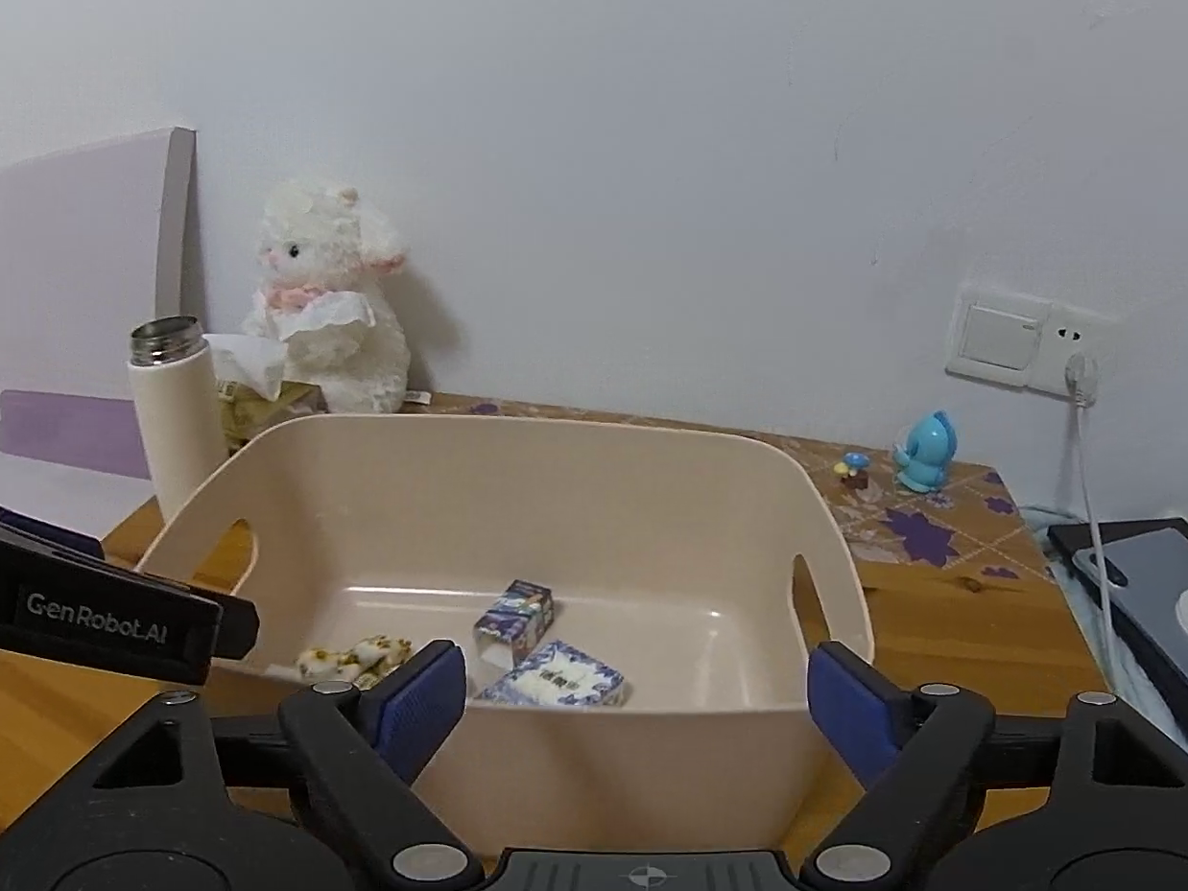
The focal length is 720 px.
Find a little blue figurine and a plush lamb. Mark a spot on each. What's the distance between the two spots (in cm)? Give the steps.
Little blue figurine: at (925, 457), depth ≈ 59.2 cm
Plush lamb: at (327, 249), depth ≈ 54.1 cm
Gap across the image ≈ 54.3 cm
Depth gap = 59.2 - 54.1 = 5.1 cm
Total distance = sqrt(gap across the image^2 + depth gap^2) = sqrt(54.3^2 + 5.1^2) = 54.5 cm
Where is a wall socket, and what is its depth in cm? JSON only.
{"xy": [1015, 340], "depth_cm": 61.0}
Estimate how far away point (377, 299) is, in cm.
60.9
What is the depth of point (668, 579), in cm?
42.8
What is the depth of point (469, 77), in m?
0.551
